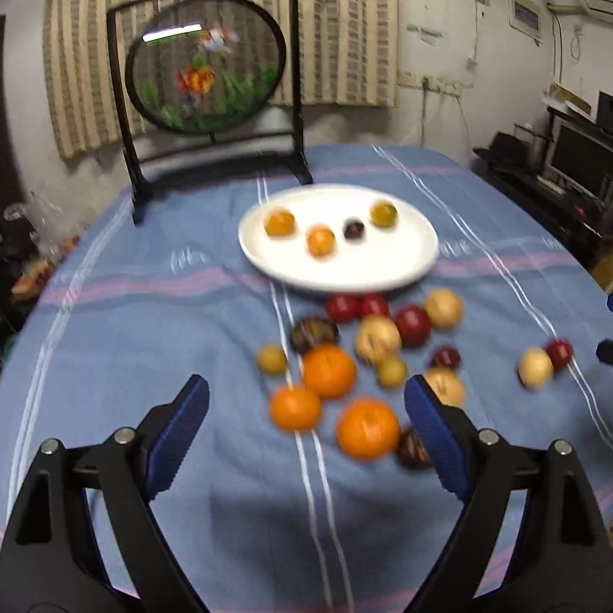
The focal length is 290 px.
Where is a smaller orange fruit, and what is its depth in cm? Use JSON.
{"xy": [294, 407], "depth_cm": 19.5}
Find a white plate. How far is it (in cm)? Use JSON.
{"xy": [390, 258], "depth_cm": 35.2}
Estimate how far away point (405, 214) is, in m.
0.402
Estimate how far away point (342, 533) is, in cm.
14.7
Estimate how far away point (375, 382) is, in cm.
24.0
